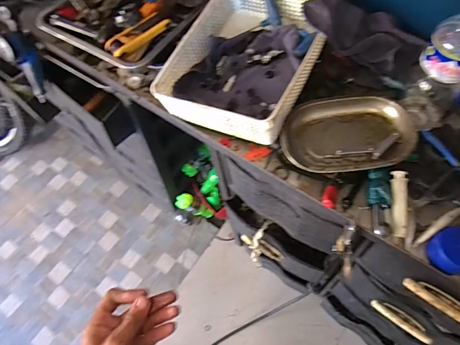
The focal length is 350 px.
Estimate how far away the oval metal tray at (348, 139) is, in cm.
62.2
